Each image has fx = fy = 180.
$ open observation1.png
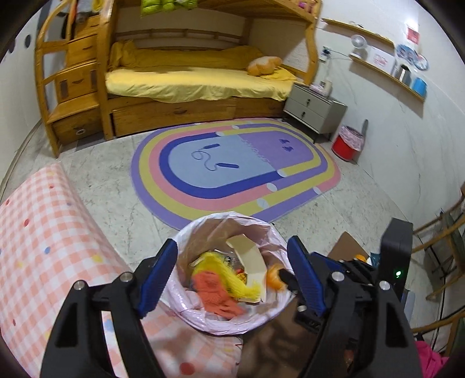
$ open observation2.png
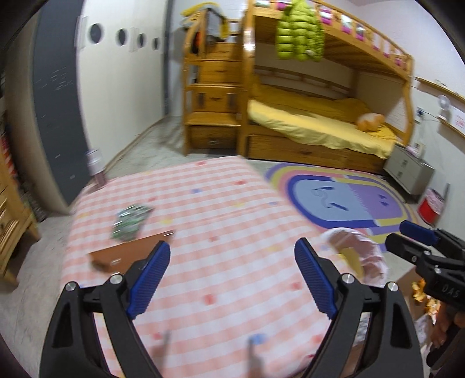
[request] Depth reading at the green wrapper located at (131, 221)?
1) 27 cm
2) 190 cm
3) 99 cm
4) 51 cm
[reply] 1
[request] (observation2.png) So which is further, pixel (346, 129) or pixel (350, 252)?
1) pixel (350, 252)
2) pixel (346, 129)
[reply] 2
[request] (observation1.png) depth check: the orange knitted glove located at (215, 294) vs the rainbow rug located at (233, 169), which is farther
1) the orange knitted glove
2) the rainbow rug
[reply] 2
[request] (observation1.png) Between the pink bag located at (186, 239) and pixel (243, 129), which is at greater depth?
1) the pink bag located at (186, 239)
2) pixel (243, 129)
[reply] 2
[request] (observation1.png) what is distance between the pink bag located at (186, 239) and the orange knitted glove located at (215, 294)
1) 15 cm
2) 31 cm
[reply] 1
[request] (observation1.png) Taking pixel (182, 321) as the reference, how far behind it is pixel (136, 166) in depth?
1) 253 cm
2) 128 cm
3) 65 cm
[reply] 3
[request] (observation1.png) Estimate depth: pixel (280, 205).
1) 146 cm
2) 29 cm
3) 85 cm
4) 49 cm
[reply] 3
